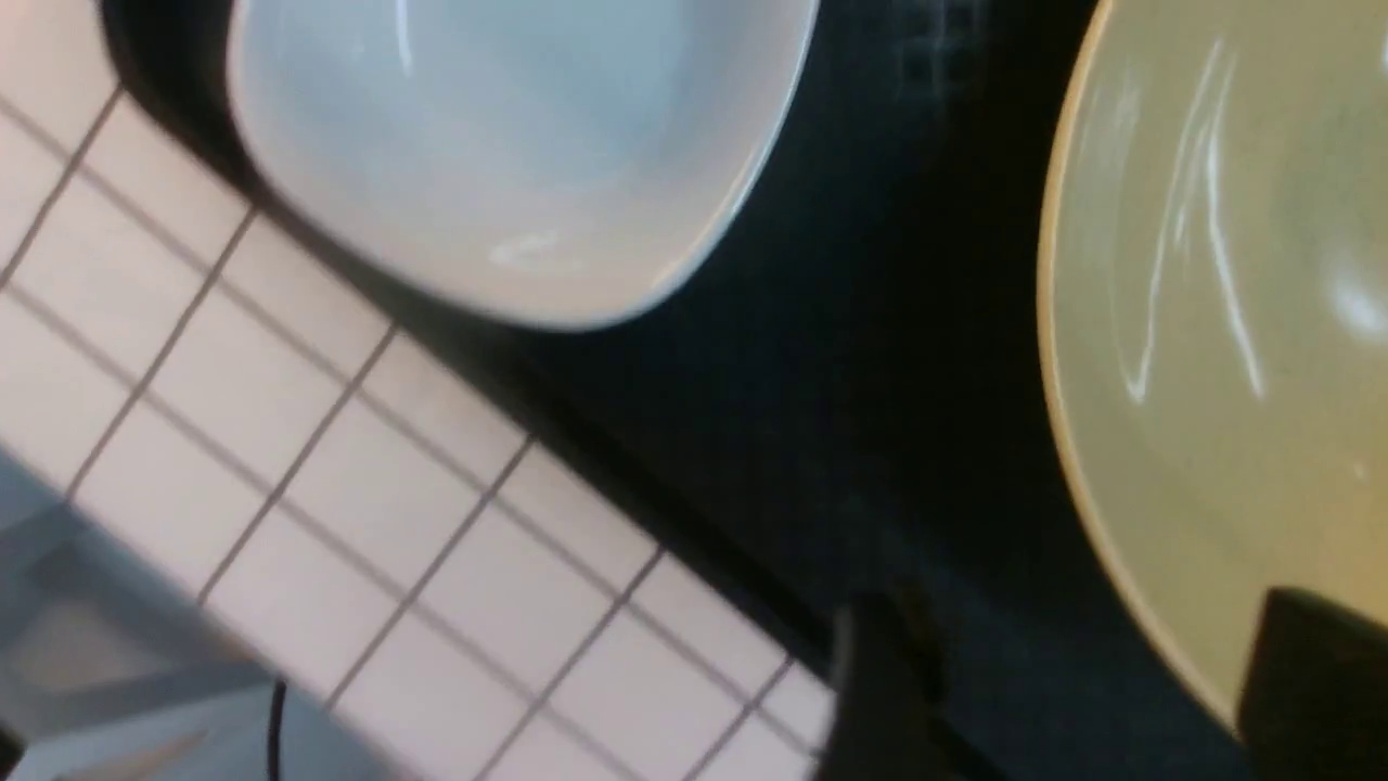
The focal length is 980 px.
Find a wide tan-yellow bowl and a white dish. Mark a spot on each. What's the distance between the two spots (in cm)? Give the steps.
Wide tan-yellow bowl: at (1211, 302), depth ≈ 24.6 cm
White dish: at (517, 142), depth ≈ 25.6 cm
Gap in the image plane ≈ 18.0 cm
Depth gap = 25.6 − 24.6 = 1.0 cm
Total distance = √(gap in the image plane² + depth gap²) = √(18.0² + 1.0²) = 18.0 cm
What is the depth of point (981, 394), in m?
0.262
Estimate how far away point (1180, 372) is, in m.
0.243
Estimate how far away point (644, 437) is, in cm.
27.3
